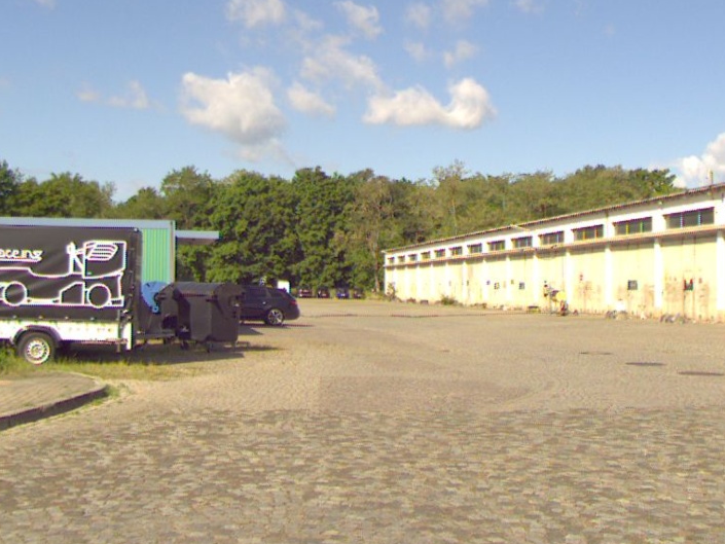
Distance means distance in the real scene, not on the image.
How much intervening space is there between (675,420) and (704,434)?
990mm

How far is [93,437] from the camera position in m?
9.72

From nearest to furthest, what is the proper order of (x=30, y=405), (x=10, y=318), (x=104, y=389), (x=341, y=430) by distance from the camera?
(x=341, y=430) < (x=30, y=405) < (x=104, y=389) < (x=10, y=318)

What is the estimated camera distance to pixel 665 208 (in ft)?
159

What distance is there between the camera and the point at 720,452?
29.1 feet

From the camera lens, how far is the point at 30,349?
16875mm

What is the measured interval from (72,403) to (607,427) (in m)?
6.32

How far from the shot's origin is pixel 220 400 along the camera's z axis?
1240 cm

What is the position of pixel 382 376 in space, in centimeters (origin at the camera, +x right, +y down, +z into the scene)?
(28, 152, 1532)

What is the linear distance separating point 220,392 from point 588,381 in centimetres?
556

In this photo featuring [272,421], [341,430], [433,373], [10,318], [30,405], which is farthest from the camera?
[10,318]

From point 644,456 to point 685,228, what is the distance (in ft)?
130

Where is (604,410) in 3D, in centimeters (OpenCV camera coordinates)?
(278, 154, 1188)

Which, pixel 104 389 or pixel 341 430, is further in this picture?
pixel 104 389

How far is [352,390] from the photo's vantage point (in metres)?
13.7

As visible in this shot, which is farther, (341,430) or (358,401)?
(358,401)

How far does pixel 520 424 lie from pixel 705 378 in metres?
6.45

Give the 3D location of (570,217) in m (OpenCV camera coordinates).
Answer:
(12.14, -3.11, 60.05)

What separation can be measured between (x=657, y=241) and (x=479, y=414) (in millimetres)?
39946

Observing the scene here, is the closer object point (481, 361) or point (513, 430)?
point (513, 430)

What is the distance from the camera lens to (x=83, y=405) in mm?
12014

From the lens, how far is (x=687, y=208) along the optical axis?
154 feet

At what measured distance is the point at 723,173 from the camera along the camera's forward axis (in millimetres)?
42177
